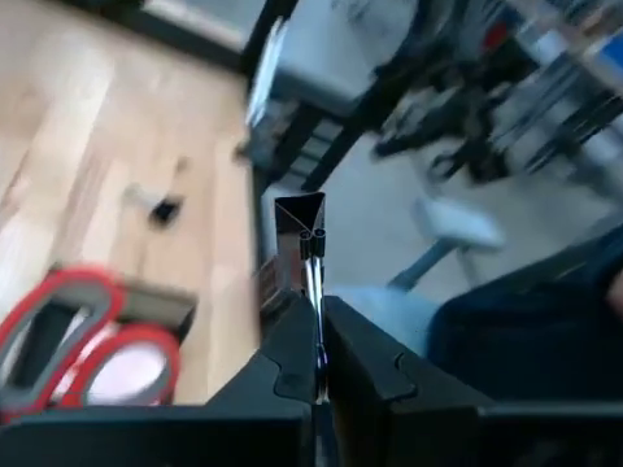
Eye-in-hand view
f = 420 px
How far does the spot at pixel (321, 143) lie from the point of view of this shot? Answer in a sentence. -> The range from the camera to the spot at pixel (321, 143) is 30.4 in.
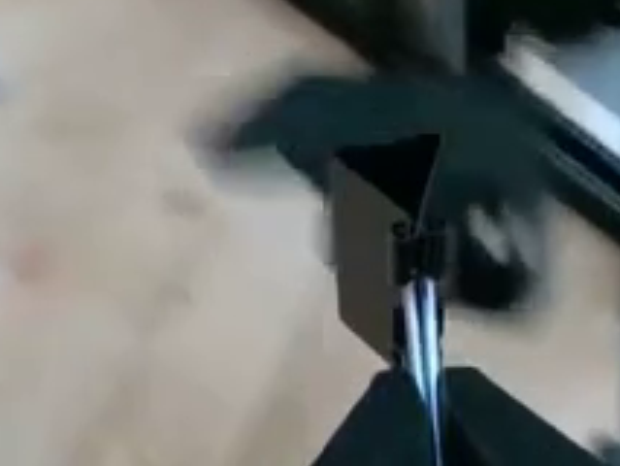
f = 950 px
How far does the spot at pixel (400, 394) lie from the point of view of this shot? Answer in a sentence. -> The range from the camera to the spot at pixel (400, 394) is 3.8 in.
